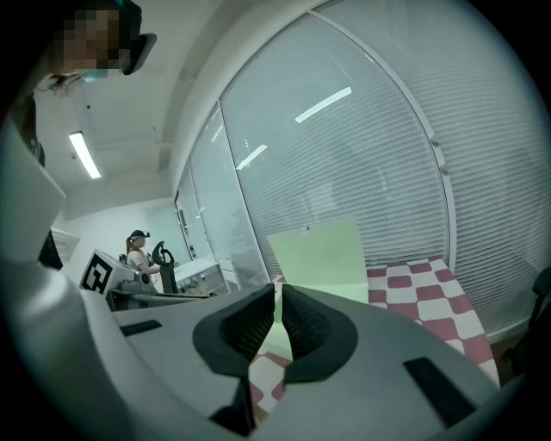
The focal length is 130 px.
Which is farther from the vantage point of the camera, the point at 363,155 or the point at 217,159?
the point at 217,159

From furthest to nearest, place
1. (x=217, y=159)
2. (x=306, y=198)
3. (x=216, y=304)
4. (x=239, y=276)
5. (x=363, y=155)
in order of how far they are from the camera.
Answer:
(x=239, y=276) > (x=217, y=159) > (x=306, y=198) > (x=363, y=155) > (x=216, y=304)

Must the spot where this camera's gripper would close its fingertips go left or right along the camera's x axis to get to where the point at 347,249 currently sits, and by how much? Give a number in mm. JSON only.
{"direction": "right", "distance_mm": 217}

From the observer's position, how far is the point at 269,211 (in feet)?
2.809

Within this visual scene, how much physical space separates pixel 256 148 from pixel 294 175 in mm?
356

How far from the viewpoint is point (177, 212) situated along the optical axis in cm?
308.6

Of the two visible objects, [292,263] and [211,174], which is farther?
[211,174]

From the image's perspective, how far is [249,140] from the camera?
835 millimetres

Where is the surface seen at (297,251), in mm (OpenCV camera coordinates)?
(72, 110, 451)

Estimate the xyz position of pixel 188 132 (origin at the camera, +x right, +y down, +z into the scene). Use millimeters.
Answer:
(-1377, -1365, 1550)

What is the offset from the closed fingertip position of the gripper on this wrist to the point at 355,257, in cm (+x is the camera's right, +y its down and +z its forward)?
(24.4, 6.0, 24.2)

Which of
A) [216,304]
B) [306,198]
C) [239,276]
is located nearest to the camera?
[216,304]

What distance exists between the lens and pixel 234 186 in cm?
102.8

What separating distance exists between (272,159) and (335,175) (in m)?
0.391

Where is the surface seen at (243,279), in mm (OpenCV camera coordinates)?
(-361, 632, 1293)

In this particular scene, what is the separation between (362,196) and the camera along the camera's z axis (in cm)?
49.2

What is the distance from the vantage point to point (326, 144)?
21.07 inches

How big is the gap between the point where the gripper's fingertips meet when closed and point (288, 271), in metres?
0.430

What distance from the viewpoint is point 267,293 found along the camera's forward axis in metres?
0.096

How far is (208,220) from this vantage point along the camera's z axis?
5.078ft

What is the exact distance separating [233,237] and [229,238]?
0.091 m

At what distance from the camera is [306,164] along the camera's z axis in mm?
621

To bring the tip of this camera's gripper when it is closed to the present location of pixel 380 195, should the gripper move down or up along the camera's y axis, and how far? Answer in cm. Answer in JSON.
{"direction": "up", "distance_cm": 15.6}

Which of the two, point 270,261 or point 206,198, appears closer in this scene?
point 270,261

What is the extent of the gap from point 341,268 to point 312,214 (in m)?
0.338

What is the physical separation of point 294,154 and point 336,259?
1.818 feet

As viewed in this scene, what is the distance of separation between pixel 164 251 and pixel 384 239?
1375 mm
